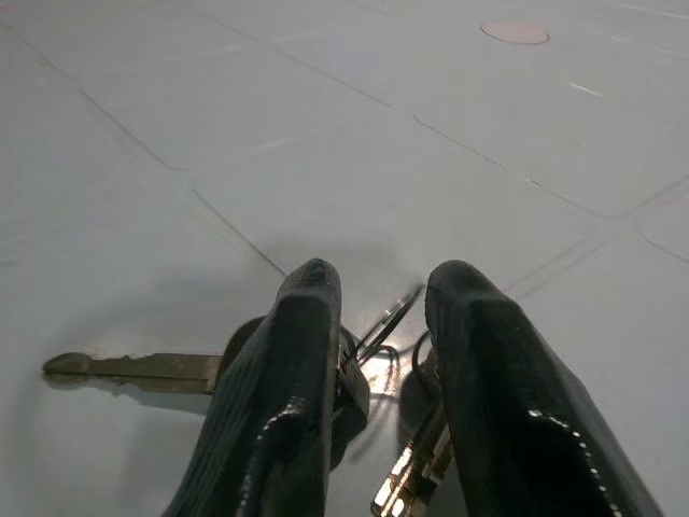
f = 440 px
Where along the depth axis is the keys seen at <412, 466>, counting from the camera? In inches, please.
Roughly 3.8 inches
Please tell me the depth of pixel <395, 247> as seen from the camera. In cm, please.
Roughly 14.6 centimetres
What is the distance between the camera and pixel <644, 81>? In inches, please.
Roughly 10.5 inches
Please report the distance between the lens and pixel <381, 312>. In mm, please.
Roughly 126 millimetres
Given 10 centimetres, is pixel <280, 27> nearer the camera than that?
Nope
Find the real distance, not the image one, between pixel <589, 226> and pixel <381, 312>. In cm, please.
Roughly 9.2 centimetres
